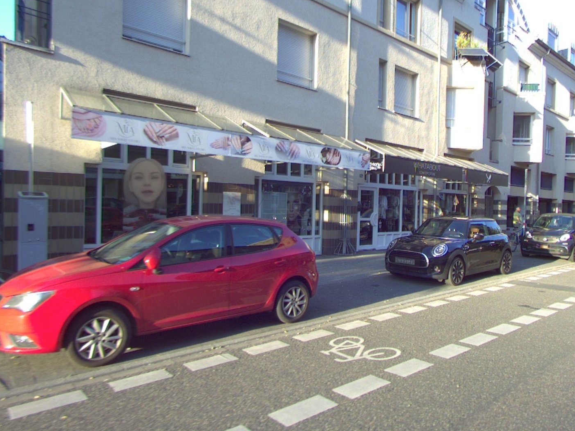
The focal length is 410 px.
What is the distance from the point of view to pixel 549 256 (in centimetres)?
1343

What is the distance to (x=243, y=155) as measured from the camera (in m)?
9.10

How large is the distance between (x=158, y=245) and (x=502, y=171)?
16.1 meters

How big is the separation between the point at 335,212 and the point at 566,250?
25.2ft

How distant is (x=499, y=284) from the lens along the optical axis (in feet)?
27.7

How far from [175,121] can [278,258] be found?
13.5ft

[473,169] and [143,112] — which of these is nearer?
[143,112]

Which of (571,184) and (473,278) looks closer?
(473,278)

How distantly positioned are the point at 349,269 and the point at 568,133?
75.3 feet

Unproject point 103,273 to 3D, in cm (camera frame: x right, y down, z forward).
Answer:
(-187, 56, 430)

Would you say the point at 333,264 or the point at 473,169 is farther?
the point at 473,169

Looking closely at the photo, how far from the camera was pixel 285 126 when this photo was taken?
444 inches

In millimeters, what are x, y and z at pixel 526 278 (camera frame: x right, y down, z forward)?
(5633, 1413, 9179)

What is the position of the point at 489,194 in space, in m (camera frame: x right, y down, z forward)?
(11.15, -1.09, 21.59)

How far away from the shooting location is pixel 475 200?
18165 millimetres

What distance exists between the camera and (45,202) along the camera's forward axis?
24.5ft

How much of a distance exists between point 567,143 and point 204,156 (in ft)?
93.1

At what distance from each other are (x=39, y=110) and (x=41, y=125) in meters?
0.25

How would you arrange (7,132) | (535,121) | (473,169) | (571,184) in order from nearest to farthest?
(7,132)
(473,169)
(535,121)
(571,184)

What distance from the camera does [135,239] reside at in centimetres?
525

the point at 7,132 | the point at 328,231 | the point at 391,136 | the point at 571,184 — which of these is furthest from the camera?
the point at 571,184

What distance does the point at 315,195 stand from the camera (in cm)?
1231

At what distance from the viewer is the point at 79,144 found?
8378 millimetres
